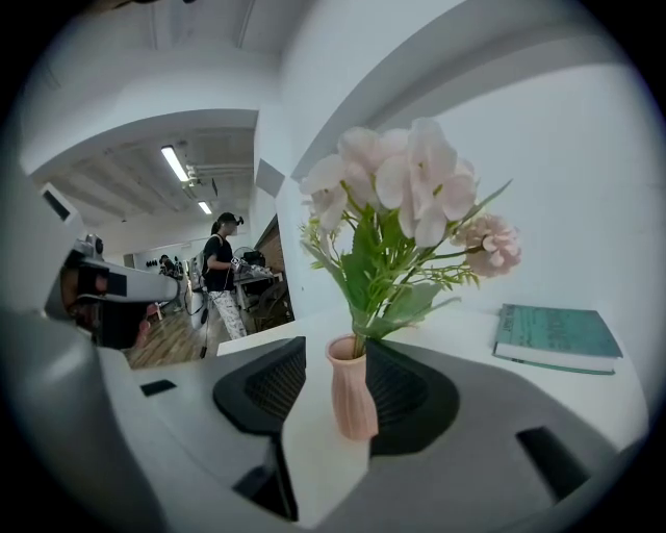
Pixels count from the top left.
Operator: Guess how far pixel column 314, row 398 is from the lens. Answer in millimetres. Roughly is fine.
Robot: 201
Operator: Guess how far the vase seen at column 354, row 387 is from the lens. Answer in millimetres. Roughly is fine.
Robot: 133
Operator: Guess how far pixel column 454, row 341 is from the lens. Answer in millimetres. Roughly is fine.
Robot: 259
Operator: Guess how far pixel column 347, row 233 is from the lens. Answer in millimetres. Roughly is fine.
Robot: 789
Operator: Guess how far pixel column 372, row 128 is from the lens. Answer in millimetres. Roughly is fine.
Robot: 519
